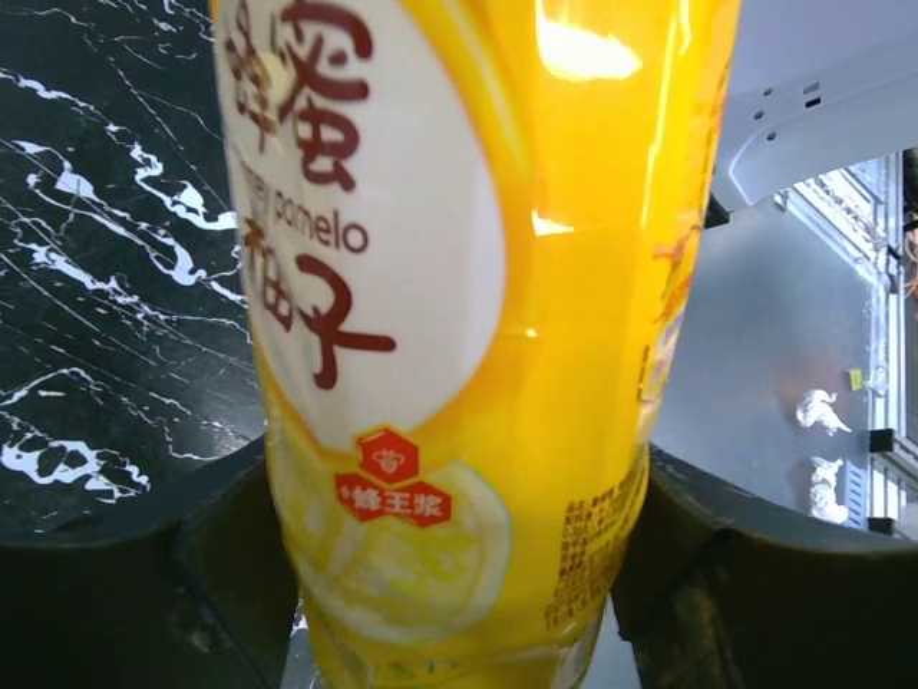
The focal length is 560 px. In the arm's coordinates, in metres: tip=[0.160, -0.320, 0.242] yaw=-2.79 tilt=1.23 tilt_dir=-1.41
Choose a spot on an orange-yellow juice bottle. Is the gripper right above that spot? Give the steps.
Orange-yellow juice bottle: at (469, 178)
Going straight down, the gripper lands at: (280, 484)
Error right in the image ≈ -0.045 m (measured parallel to the ground, though from here the point appears right of the landing spot)
Error up in the image ≈ 0.004 m
Image right, in the arm's axes = (cos(yaw), sin(yaw)) = (cos(-2.79), sin(-2.79)) = (-0.939, -0.344)
Image up, in the arm's axes = (-sin(yaw), cos(yaw)) = (0.344, -0.939)
Move = error right * image right + error up * image up = -0.045 * (-0.939, -0.344) + 0.004 * (0.344, -0.939) = (0.044, 0.012) m
New position = tip + move = (0.160, -0.320) + (0.044, 0.012) = (0.204, -0.308) m
Distance to move = sqrt(0.044^2 + 0.012^2) = 0.046 m
Lined up (within 0.02 m)? 0.046 >= 0.02, so no
